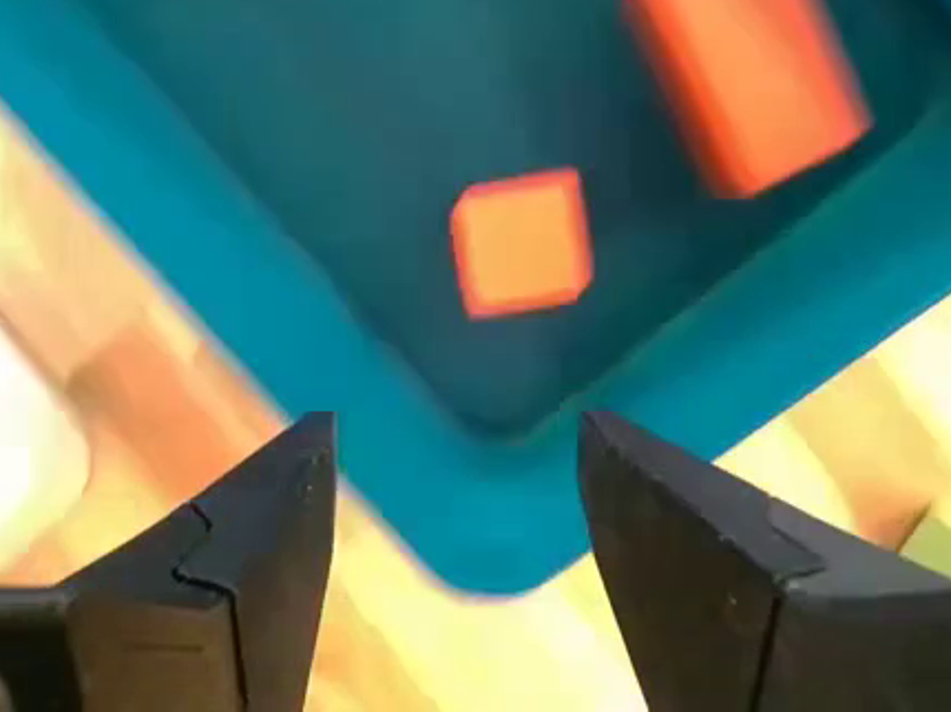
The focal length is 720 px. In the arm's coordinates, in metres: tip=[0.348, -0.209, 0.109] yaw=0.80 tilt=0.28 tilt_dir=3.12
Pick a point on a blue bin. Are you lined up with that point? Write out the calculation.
Blue bin: pixel (228, 69)
Where the gripper would land: (499, 319)
Offset right in the picture ≈ -0.082 m
Offset up in the picture ≈ 0.074 m
Picture right, in the arm's axes = (cos(yaw), sin(yaw)) = (cos(0.80), sin(0.80)) = (0.697, 0.717)
Picture up, in the arm's axes = (-sin(yaw), cos(yaw)) = (-0.717, 0.697)
Move = offset right · picture right + offset up · picture up = -0.082 · (0.697, 0.717) + 0.074 · (-0.717, 0.697) = (-0.110, -0.007) m
Target = tip + move = (0.348, -0.209) + (-0.110, -0.007) = (0.238, -0.216) m
Distance to move = √((-0.110)² + (-0.007)²) = 0.110 m
Lined up (within 0.02 m)? 0.110 ≥ 0.02, so no
